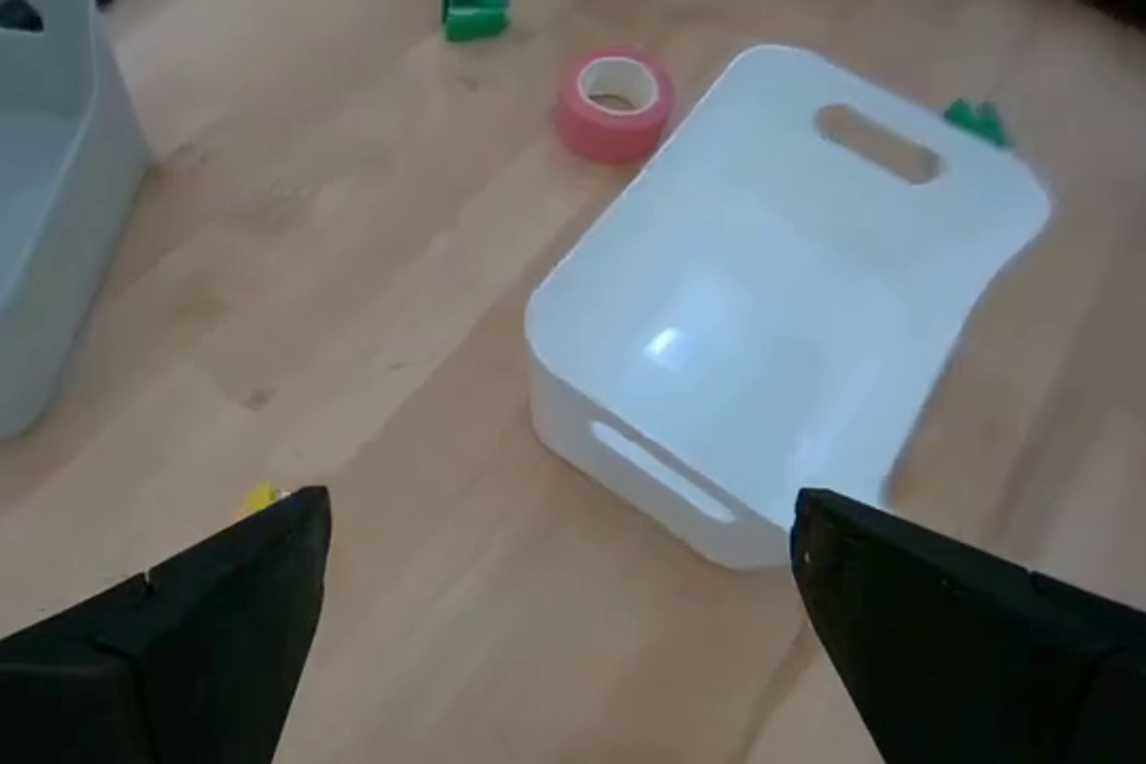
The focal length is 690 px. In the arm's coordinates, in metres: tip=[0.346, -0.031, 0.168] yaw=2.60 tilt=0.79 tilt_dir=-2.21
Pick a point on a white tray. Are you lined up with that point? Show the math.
White tray: at (911, 276)
Going straight down, the gripper lands at: (476, 628)
Offset right in the picture ≈ 0.208 m
Offset up in the picture ≈ 0.159 m
Picture right, in the arm's axes = (cos(yaw), sin(yaw)) = (cos(2.60), sin(2.60)) = (-0.857, 0.516)
Picture up, in the arm's axes = (-sin(yaw), cos(yaw)) = (-0.516, -0.857)
Move = offset right * picture right + offset up * picture up = 0.208 * (-0.857, 0.516) + 0.159 * (-0.516, -0.857) = (-0.260, -0.029) m
Goal = tip + move = (0.346, -0.031) + (-0.260, -0.029) = (0.086, -0.060) m
Length of the move = sqrt((-0.260)^2 + (-0.029)^2) = 0.262 m
Lined up (within 0.02 m)? 0.262 >= 0.02, so no
